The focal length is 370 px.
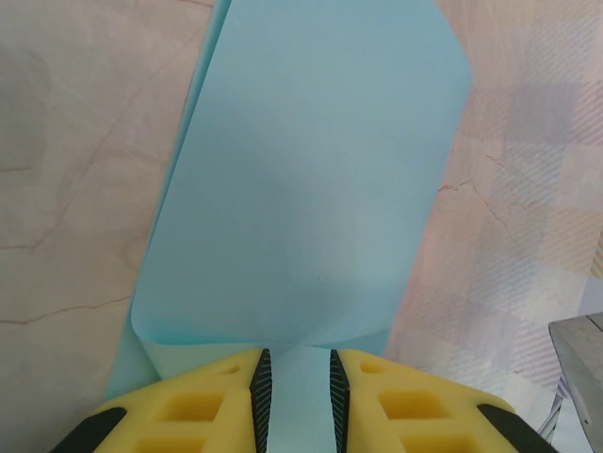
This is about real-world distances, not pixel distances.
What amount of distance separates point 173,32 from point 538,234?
0.870 feet

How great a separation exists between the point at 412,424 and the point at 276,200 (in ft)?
0.171

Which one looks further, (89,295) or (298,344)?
(298,344)

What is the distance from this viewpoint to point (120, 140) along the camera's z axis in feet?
0.199

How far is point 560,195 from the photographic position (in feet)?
0.882

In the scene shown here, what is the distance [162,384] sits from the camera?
2.78 inches

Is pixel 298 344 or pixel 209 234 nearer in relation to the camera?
pixel 209 234

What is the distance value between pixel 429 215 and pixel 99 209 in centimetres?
11.3

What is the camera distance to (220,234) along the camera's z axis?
3.05 inches

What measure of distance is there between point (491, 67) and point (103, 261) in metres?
0.157

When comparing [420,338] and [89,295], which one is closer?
[89,295]

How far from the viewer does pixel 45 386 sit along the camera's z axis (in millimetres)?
61

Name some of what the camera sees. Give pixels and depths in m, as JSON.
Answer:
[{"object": "sheet", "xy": [311, 190], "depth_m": 0.093}]

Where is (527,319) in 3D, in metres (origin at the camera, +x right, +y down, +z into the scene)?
(0.175, 0.069, 0.277)

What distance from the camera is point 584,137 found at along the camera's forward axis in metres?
0.282

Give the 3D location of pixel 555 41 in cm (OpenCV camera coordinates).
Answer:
(13.6, -9.8, 19.2)

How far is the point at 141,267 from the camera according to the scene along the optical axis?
0.068 metres

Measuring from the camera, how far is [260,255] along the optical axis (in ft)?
0.282
